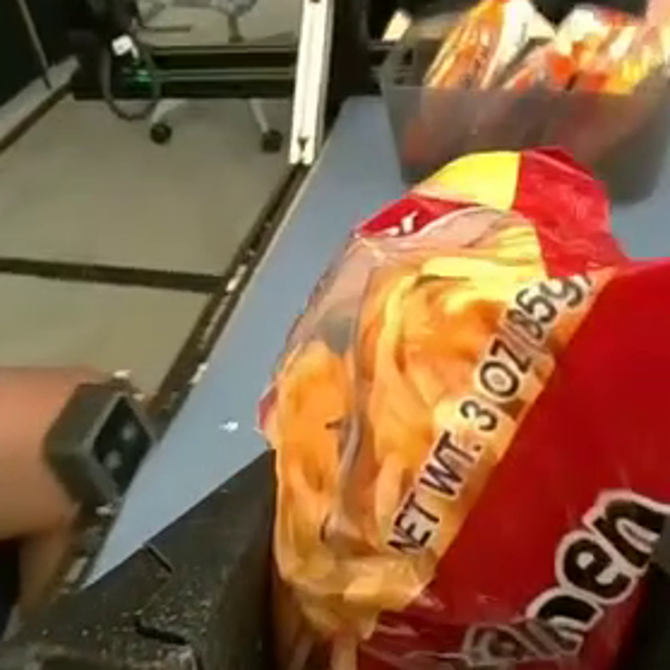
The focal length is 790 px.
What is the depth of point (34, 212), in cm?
220.5
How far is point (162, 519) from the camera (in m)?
0.388
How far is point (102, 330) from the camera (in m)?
1.783
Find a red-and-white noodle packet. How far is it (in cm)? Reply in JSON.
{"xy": [495, 459], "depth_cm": 7.0}
